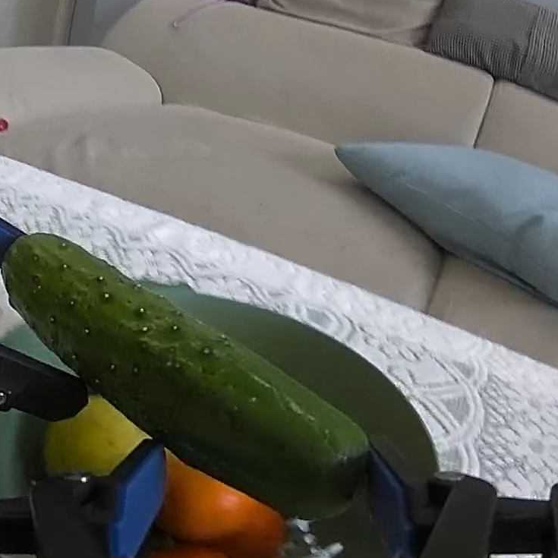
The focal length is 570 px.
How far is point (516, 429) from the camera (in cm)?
41.0
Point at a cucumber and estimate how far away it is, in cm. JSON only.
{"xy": [203, 393], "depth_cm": 13.4}
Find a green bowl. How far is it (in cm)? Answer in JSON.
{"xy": [0, 441], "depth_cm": 21.3}
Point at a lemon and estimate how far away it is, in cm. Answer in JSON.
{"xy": [93, 441], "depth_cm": 22.6}
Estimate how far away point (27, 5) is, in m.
2.48
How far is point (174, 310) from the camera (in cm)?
15.5
